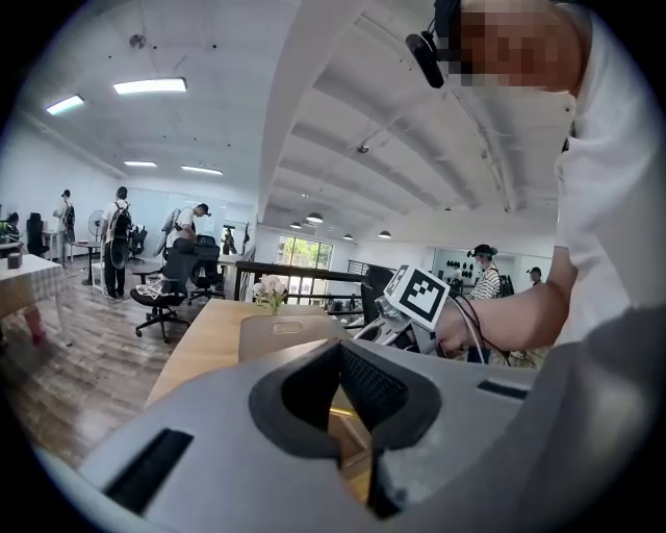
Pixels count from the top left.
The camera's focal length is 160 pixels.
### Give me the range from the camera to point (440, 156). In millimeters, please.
2655 mm.

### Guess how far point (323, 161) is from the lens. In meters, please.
3.859 m.

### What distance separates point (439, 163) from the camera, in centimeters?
286.1 cm.

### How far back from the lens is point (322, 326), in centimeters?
46.7 cm.

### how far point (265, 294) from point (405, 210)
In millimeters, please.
6568 mm.

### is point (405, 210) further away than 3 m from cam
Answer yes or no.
Yes.

